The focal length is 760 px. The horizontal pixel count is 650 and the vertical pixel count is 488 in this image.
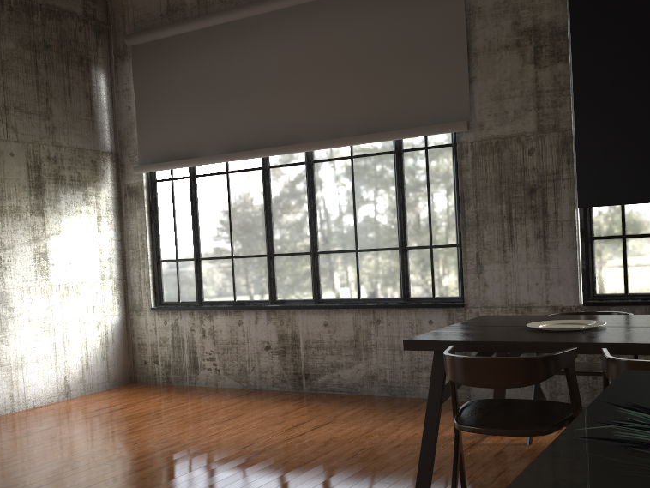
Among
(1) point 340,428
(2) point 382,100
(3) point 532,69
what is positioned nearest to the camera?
(1) point 340,428

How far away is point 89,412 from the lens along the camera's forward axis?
324 inches

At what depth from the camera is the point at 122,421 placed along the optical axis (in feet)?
25.1

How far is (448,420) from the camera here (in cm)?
689

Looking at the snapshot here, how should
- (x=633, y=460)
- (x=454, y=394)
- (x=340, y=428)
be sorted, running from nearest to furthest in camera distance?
(x=633, y=460) < (x=454, y=394) < (x=340, y=428)

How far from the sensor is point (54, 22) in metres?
9.31

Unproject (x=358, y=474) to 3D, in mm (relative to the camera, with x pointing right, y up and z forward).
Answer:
(236, -1654, 5384)

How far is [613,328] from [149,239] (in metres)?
6.51

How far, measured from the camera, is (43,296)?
8.91m

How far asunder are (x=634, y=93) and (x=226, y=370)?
549 cm

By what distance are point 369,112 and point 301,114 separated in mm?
854

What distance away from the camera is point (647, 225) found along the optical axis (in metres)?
6.93

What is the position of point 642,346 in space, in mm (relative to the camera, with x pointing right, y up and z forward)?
(1786, -579, 4235)

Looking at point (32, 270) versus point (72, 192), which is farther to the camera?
point (72, 192)

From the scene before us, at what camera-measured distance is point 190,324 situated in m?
9.55

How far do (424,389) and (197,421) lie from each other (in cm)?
238

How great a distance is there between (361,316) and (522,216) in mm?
2070

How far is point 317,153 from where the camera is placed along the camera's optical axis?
28.5 ft

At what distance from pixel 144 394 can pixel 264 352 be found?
1555mm

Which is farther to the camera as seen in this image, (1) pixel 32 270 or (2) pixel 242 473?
(1) pixel 32 270

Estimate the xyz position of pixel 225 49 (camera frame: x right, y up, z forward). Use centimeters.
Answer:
(-117, 230, 911)

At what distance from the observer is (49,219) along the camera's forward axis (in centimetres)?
906

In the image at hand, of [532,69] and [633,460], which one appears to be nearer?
[633,460]
